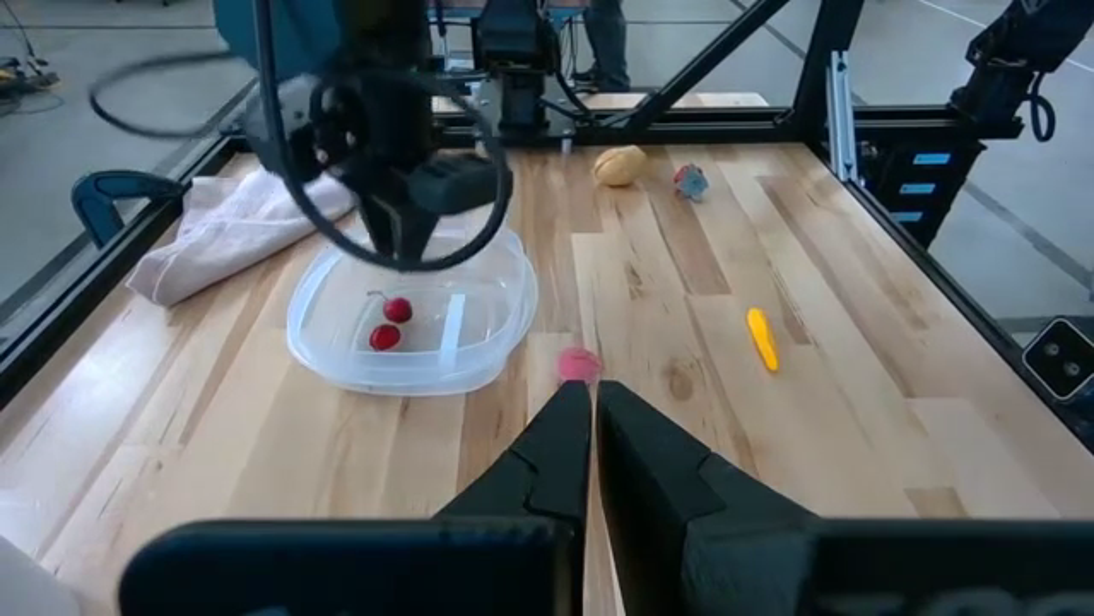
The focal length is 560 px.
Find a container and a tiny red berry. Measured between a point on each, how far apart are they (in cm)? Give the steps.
Container: pixel (472, 300), depth ≈ 47.1 cm
Tiny red berry: pixel (385, 336), depth ≈ 42.6 cm
Gap in the image plane ≈ 6.7 cm
Depth gap = 47.1 - 42.6 = 4.5 cm
Total distance = √(gap in the image plane² + depth gap²) = √(6.7² + 4.5²) = 8.1 cm
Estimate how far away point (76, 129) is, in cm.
295.3
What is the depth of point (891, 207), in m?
0.775
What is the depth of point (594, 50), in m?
0.647
